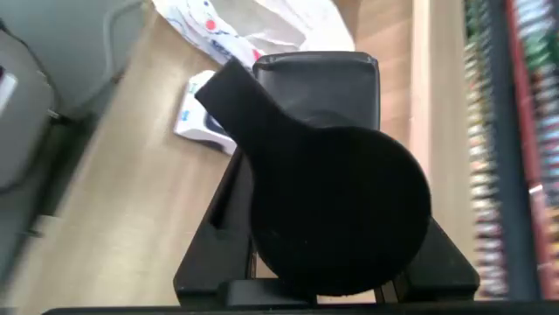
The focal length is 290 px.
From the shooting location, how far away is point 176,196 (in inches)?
15.56

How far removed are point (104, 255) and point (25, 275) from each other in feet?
0.22

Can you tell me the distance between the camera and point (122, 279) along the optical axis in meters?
0.34

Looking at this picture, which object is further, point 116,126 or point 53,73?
point 53,73

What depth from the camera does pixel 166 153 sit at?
1.286 feet

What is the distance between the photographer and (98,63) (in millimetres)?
948

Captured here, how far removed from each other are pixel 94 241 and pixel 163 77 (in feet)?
0.75

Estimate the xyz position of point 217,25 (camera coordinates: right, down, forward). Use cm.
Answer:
(-8.7, -18.3, 40.4)

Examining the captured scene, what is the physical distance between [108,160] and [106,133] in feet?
0.11

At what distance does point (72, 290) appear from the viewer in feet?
1.00

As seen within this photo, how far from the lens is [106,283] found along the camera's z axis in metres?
0.33

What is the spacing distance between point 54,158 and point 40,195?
0.356 feet

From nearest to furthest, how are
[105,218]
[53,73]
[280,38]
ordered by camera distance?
[105,218] → [280,38] → [53,73]

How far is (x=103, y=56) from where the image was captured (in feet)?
3.15

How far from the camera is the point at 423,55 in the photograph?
404 millimetres

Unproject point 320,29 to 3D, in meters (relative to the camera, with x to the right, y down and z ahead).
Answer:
(0.082, -0.243, 0.551)

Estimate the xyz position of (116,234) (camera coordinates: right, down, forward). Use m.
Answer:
(-0.193, 0.095, 0.339)

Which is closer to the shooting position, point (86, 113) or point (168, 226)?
point (168, 226)

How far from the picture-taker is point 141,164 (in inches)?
14.49

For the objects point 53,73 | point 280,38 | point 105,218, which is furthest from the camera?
point 53,73

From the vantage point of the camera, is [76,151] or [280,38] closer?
[280,38]

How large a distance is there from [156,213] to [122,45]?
2.895 ft

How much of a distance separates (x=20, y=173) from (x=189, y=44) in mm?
691
